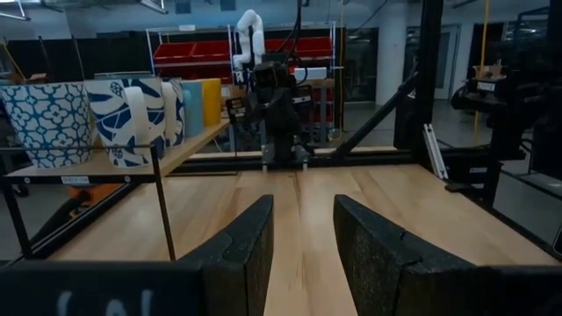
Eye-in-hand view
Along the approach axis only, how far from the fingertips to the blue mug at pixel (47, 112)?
Looks like 0.240 meters.
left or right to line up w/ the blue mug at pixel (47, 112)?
Left for the blue mug at pixel (47, 112).
